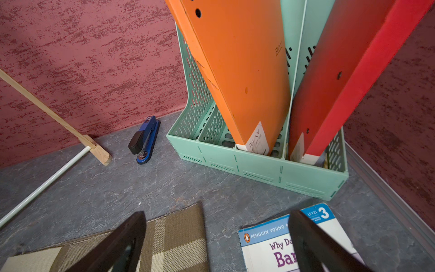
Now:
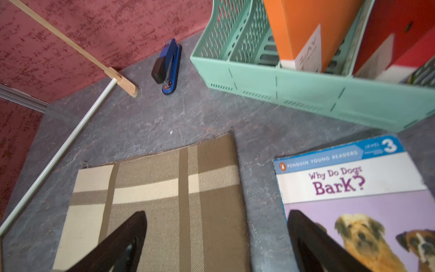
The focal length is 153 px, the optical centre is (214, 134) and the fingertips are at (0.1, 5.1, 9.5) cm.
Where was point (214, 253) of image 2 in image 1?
out of view
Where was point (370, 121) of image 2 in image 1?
[308, 191]
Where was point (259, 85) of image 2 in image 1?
[223, 160]
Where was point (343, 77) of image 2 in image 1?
[279, 159]
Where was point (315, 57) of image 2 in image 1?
[262, 141]
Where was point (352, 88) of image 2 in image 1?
[287, 166]
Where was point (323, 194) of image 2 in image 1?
[284, 266]
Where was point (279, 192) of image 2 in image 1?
[245, 267]
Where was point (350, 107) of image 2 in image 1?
[291, 180]
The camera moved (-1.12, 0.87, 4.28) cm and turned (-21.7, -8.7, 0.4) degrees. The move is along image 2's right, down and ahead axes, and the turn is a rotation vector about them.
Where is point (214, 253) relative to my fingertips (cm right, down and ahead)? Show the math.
Match in image 1: out of view, so can't triangulate
Depth by eye ≈ 23.9 cm
Right of the camera ≈ 0.0 cm
Down from the camera ≈ 17.4 cm
From the fingertips = (right, down, depth) − fingertips = (0.0, 17.4, 23.9) − (0.1, 5.1, 9.5) = (-0.1, 12.3, 14.4) cm
Between the fingers? no
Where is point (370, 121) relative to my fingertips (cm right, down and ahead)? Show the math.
Match in image 1: (308, 191)
Lens distortion: small
Without the rotation = (308, 191) rotated by (21.7, 8.7, -0.4) degrees = (336, 133)
Disparity in x = 336 − 370 = -34 px
Pixels from centre = 336 − 214 = 122 px
Depth = (focal length × move right − pixels from centre × move ahead) / disparity = (153 × (-1.12) − 122 × 4.28) / (-34) = (-171.36 − 522.16) / (-34) = -693.52 / (-34) = 20.4 cm
Right of the camera ≈ 20.9 cm
Down from the camera ≈ -1.6 cm
From the fingertips = (right, down, depth) − fingertips = (20.9, -1.6, 20.4) − (0.1, 5.1, 9.5) = (20.8, -6.7, 10.9) cm
Between the fingers? no
